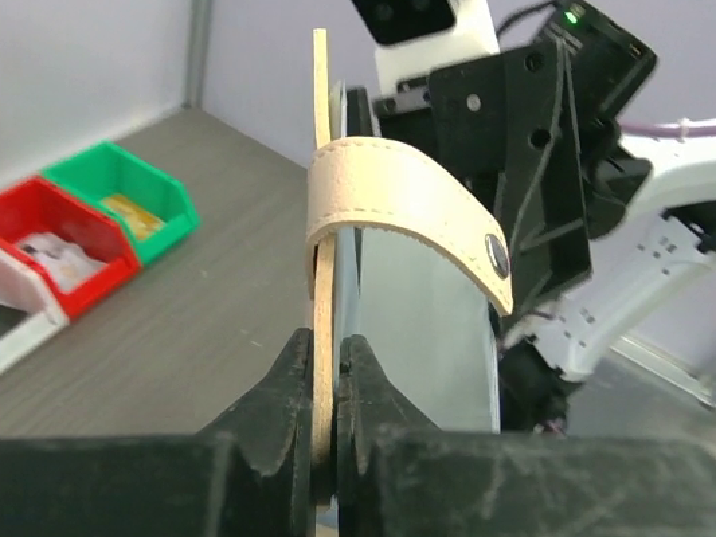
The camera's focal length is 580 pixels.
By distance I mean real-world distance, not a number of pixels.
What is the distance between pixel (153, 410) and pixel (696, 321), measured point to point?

~77.4 centimetres.

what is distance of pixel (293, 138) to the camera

~105.5 centimetres.

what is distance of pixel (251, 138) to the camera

~107.3 centimetres.

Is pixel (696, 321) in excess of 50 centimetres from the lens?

Yes.

